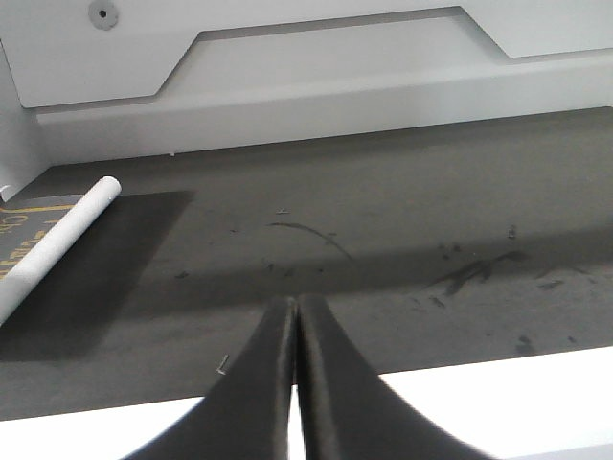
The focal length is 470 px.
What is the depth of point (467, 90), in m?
1.006
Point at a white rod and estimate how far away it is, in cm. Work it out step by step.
Location: (39, 261)
Opposite edges: (43, 238), (61, 255)
Size in pixels = √((61 - 43)² + (255 - 238)²) = 25 px
Real size ≈ 2.9 cm
Depth = focal length · real size / size in pixels = 470 · 2.9 / 25 = 54.5 cm
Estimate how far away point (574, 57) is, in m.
0.989
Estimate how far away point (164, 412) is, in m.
0.339
